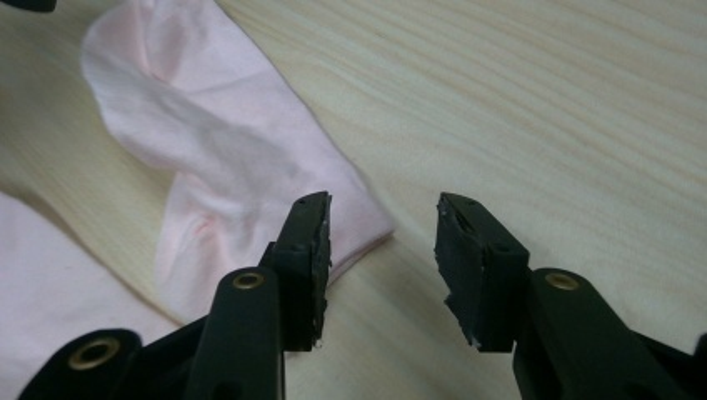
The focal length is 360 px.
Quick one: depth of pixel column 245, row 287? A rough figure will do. Around 7 centimetres.
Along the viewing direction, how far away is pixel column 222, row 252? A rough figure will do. 14 centimetres or so.
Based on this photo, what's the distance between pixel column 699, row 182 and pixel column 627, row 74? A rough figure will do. I get 5 centimetres.
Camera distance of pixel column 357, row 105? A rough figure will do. Roughly 16 centimetres from the viewpoint.
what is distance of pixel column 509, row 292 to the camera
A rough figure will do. Estimated at 7 centimetres.
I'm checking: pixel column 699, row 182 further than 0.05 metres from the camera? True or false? true
